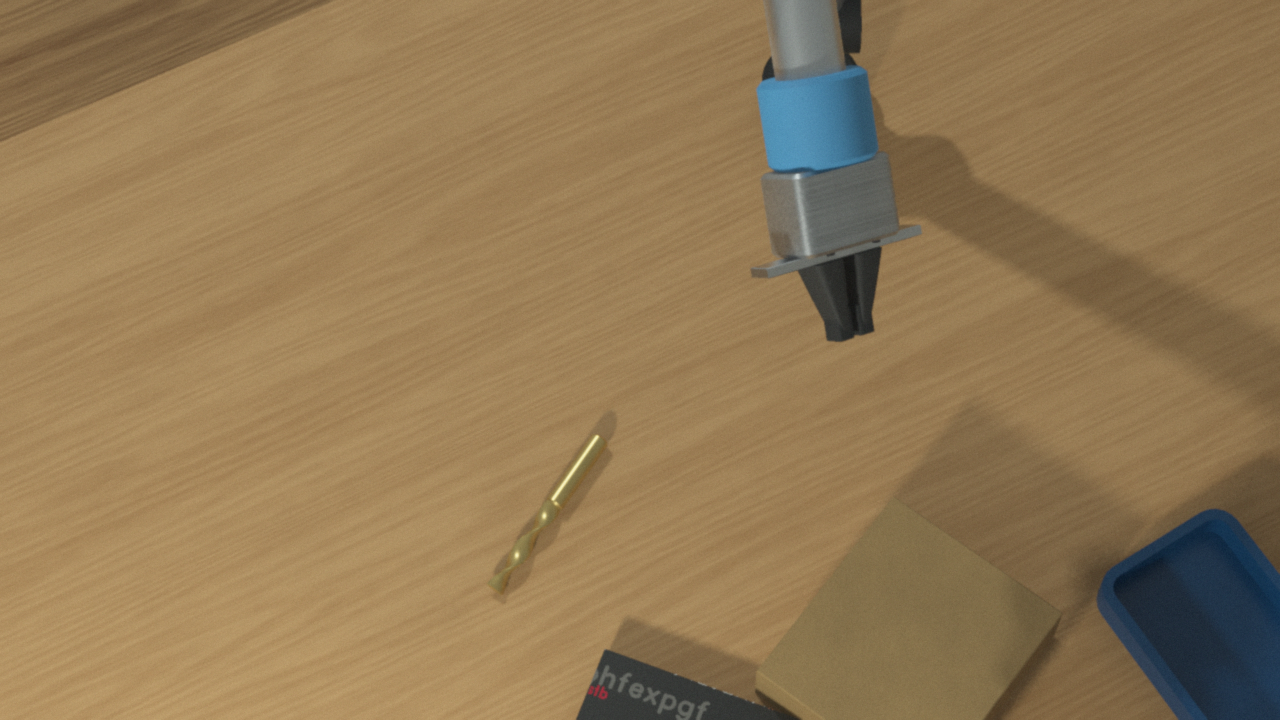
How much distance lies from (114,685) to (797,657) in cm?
43.4

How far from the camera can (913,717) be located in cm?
155.1

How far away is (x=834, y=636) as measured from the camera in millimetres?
1574

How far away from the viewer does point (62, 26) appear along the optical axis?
2610 mm

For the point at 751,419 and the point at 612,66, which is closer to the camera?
the point at 751,419

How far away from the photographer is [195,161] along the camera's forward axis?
1.777m

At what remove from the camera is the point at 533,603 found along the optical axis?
5.369 feet

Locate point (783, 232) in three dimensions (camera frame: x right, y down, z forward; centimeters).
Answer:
(8.0, -7.1, 141.5)

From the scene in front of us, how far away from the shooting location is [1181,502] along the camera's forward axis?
1653 mm

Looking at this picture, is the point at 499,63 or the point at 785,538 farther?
the point at 499,63

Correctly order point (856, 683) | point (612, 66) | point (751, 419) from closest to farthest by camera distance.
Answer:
point (856, 683) → point (751, 419) → point (612, 66)

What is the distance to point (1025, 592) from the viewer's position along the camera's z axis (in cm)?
158.2

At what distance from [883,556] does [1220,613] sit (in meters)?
0.220

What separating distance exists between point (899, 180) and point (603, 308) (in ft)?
0.736

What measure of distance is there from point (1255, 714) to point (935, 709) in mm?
207

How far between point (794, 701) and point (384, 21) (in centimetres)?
58.7

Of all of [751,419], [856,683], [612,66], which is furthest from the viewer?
[612,66]

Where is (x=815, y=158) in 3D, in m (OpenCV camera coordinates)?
(0.096, -0.110, 1.397)

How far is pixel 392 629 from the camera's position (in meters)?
1.632

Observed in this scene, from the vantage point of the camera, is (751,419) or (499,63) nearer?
(751,419)

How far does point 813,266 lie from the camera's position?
4.651 feet

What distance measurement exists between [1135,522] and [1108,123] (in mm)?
295

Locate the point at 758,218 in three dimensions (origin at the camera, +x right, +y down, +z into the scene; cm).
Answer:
(8.1, -9.7, 174.7)
